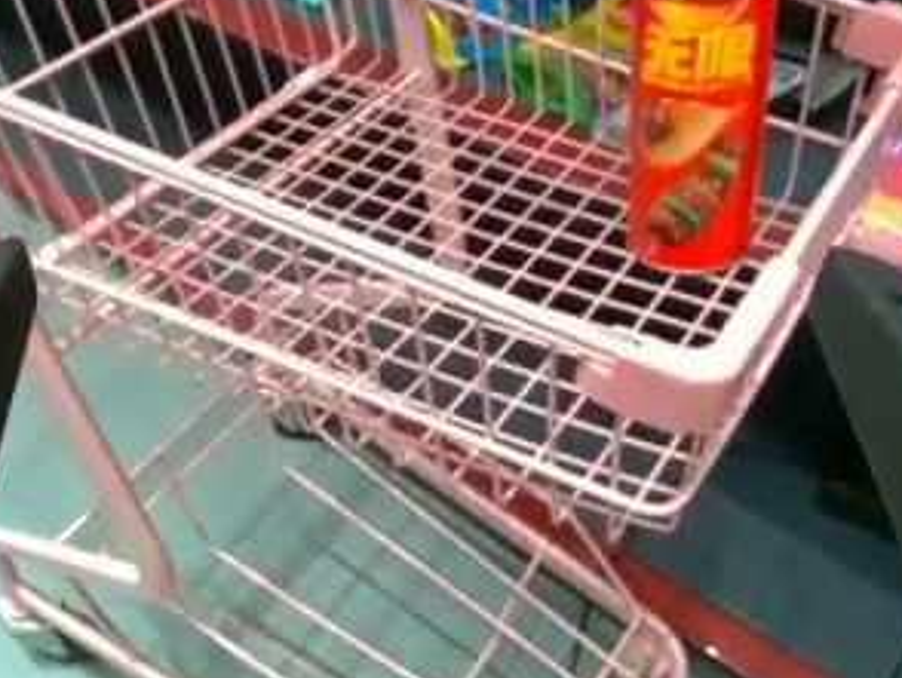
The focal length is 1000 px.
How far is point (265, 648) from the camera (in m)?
0.994
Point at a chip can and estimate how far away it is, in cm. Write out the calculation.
Position in the image: (713, 47)
Endpoints: (634, 48), (772, 49)
Apparent size = √((772 - 634)² + (49 - 48)²) = 138 px
Physical size ≈ 6.1 cm
Distance from the camera = focal length · physical size / apparent size = 1000 · 6.1 / 138 = 44.2 cm
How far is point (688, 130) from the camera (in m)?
0.475
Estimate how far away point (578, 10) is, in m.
0.929
